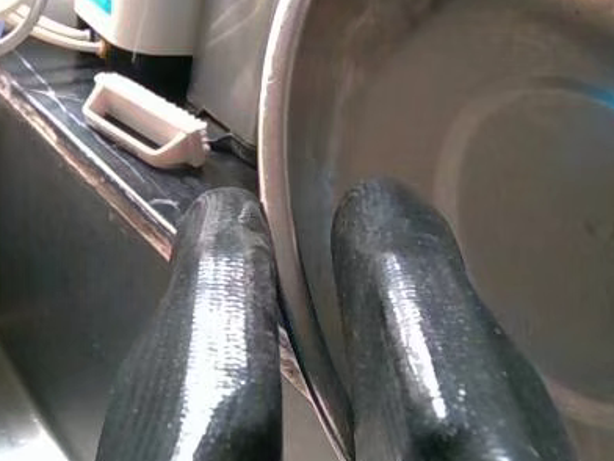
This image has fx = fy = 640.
In the real scene, the spot at pixel (110, 60) and the spot at pixel (19, 235) are separated by thirteen centimetres, point to point.
The distance of the spot at pixel (240, 14) from the spot at pixel (71, 417) is about twenty-seven centimetres.
Relative to the camera, the spot at pixel (577, 397) sits at a depth of fifteen centimetres.
The spot at pixel (71, 417) lies at roughly thirty-nine centimetres from the camera.
